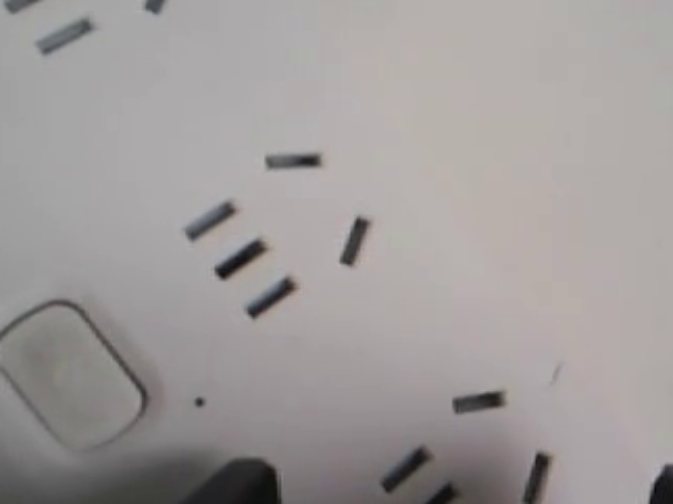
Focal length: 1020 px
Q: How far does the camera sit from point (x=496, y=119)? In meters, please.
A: Approximately 0.181 m
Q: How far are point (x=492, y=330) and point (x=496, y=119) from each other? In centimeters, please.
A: Approximately 5.3 cm
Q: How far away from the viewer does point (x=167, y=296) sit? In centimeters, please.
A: Approximately 12.9 cm
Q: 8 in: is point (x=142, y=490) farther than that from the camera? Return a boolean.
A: False
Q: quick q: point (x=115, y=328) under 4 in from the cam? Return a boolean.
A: False
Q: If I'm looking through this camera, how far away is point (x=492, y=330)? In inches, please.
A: Approximately 5.6 in
